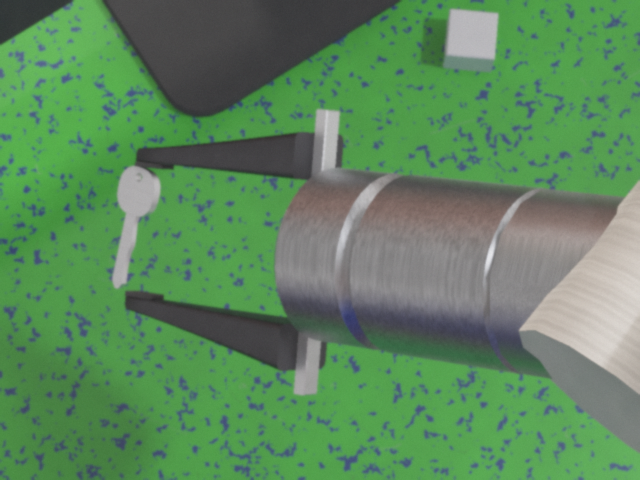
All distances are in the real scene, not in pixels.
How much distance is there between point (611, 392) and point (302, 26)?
63.1cm

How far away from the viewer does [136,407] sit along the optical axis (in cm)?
134.4

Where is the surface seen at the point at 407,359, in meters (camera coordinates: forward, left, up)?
(1.350, -0.052, -0.071)

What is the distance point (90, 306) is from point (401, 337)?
1.697ft

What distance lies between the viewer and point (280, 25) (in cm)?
138.2

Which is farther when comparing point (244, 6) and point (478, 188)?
point (244, 6)

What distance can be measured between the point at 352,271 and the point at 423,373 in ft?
1.602

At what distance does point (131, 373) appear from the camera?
134.8 centimetres

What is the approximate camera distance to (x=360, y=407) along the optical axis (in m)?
1.345

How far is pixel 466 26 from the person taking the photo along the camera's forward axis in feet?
4.470

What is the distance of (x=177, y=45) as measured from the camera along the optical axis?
1379mm

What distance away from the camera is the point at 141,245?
136.4 cm

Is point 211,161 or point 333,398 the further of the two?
point 333,398

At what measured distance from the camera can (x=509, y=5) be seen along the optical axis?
1.396m

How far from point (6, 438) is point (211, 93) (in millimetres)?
240

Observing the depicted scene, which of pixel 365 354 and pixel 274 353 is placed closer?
pixel 274 353

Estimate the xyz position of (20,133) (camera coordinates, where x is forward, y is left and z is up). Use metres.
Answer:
(1.378, 0.182, 0.065)
